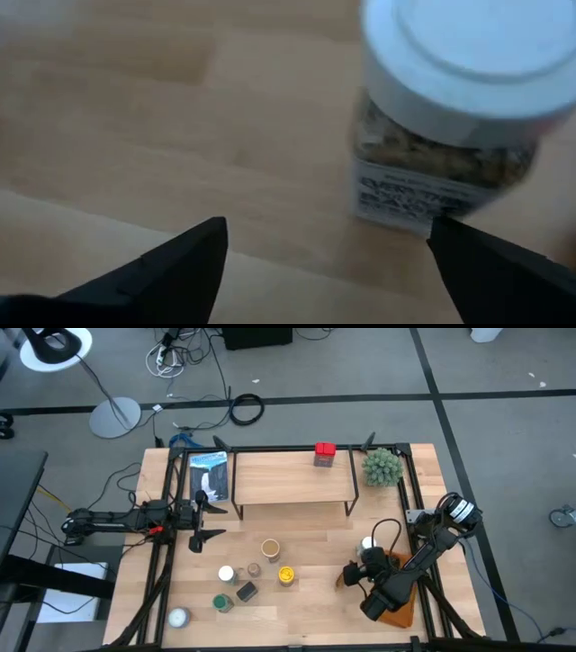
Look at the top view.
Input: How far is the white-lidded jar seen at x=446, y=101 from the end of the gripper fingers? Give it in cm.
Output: Approx. 6.1 cm
